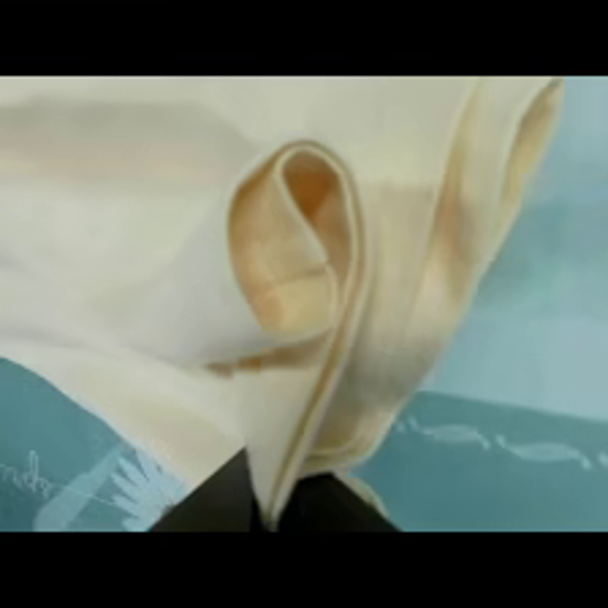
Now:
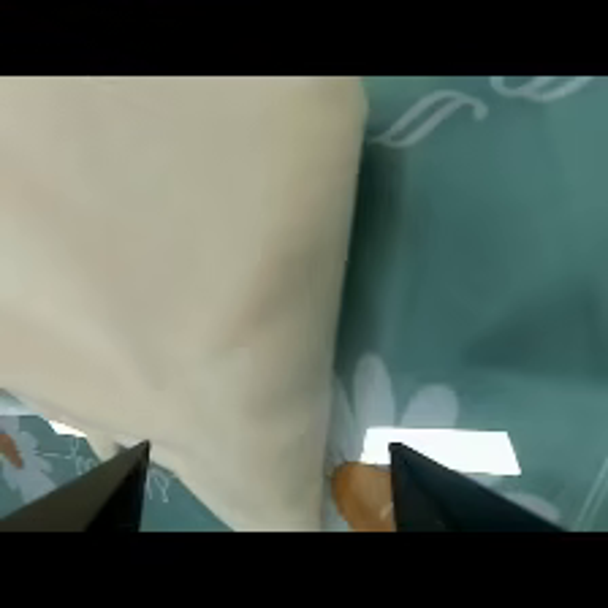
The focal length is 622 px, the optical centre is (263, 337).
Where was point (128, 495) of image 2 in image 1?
on the gripper
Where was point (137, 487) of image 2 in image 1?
on the gripper
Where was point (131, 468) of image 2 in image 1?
on the gripper
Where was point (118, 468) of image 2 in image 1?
on the gripper
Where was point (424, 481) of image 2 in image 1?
on the gripper
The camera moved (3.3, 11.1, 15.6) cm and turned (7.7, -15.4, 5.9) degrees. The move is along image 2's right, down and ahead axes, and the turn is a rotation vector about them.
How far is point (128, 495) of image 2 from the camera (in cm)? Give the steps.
In image 1: it moves with the camera, so can't triangulate
Depth: about 17.2 cm
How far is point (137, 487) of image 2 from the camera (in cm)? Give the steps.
In image 1: it moves with the camera, so can't triangulate
Depth: about 17.9 cm
